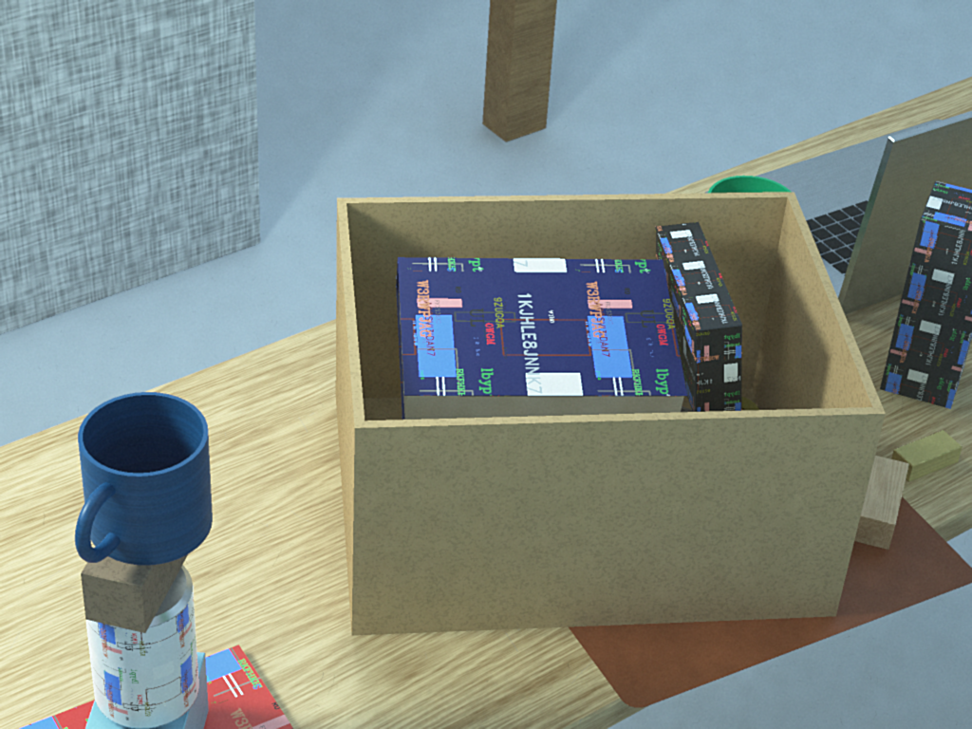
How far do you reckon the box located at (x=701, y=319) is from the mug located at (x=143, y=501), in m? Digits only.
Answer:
0.50
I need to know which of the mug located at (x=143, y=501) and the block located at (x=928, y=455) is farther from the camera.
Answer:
block
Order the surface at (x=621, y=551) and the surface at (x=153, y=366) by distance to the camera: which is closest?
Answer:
surface at (x=621, y=551)
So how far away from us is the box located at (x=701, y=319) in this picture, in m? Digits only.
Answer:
1.51
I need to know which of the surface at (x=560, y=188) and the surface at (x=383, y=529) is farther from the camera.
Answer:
surface at (x=560, y=188)
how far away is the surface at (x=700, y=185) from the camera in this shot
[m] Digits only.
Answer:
2.07
